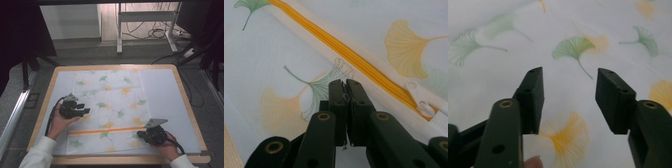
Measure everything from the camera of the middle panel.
The zipper at 340,49 is how far from the camera in mm?
Answer: 134 mm
Tell me: the surface at 326,69 or the surface at 409,121, which is nearer the camera?
Answer: the surface at 409,121
What depth does the camera see the surface at 225,87 at in mm?
Answer: 132 mm
